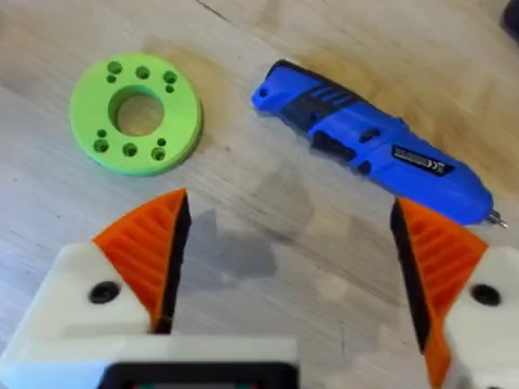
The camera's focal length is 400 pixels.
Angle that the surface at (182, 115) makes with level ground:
1°
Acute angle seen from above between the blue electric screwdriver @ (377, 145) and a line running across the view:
30°
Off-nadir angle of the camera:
9°
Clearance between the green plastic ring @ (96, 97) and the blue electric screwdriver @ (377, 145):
0.038 m
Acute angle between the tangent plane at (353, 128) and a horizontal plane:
17°
